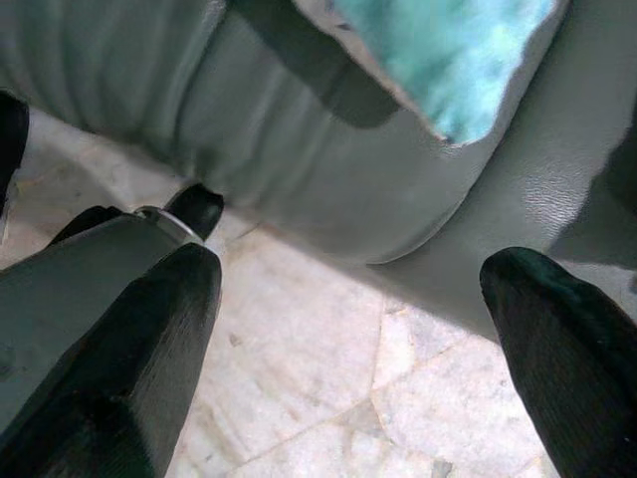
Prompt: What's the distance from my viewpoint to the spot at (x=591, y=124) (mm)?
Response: ~223 mm

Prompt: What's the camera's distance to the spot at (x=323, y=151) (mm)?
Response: ~204 mm

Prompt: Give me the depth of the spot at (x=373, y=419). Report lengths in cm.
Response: ~69.4 cm

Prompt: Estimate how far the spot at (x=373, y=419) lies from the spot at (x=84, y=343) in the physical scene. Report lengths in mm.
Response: ~709 mm

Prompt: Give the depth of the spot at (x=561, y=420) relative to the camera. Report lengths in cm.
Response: ~7.2 cm

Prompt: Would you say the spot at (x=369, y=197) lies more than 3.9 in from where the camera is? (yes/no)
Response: yes

